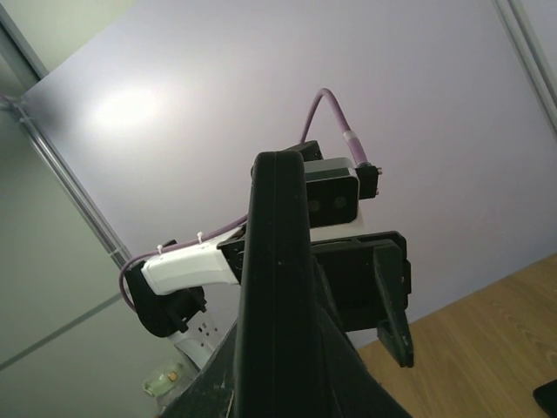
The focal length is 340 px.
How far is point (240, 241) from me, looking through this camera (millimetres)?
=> 369 millimetres.
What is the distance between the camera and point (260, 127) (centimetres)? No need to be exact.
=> 78 centimetres.
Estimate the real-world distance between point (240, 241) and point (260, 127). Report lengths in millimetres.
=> 463 millimetres.
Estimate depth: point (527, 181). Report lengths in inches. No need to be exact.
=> 30 inches.
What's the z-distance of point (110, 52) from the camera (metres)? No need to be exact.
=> 0.77 metres.
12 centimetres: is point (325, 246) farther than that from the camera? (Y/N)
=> Y.
